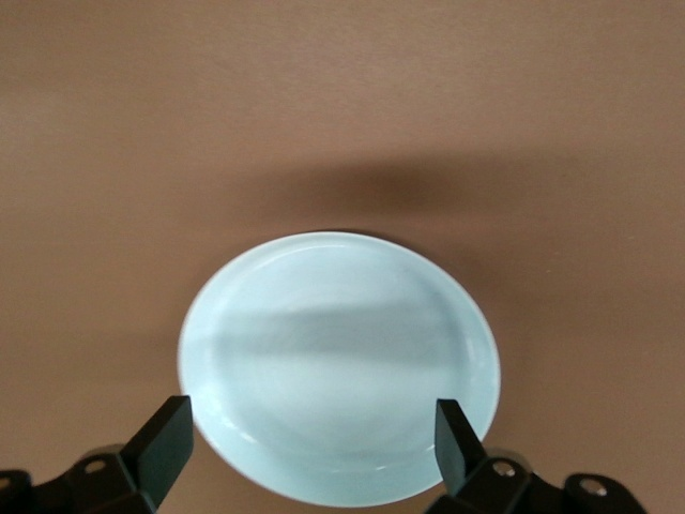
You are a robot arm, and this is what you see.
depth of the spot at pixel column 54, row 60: 8.5 inches.
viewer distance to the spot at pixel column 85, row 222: 9.6 inches.
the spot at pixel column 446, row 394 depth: 9.8 inches.
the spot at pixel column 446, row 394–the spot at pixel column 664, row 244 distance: 5.6 inches.
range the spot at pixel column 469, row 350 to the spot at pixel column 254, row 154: 6.4 inches.
